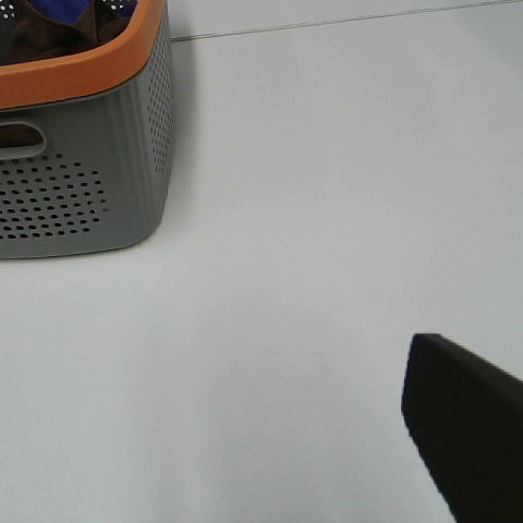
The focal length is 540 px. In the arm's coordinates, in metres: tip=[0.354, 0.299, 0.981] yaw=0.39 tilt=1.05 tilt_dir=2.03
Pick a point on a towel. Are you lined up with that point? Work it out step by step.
Towel: at (49, 35)
Spot straight below the gripper: below the image
Gap right in the image ≈ -0.133 m
Gap up in the image ≈ 0.381 m
Image right, in the arm's axes = (cos(yaw), sin(yaw)) = (cos(0.39), sin(0.39)) = (0.925, 0.380)
Image up, in the arm's axes = (-sin(yaw), cos(yaw)) = (-0.380, 0.925)
Move = gap right * image right + gap up * image up = -0.133 * (0.925, 0.380) + 0.381 * (-0.380, 0.925) = (-0.268, 0.302) m
Goal = tip + move = (0.354, 0.299) + (-0.268, 0.302) = (0.086, 0.601) m
Length of the move = sqrt((-0.268)^2 + 0.302^2) = 0.404 m
Lined up (within 0.02 m)? 0.404 >= 0.02, so no
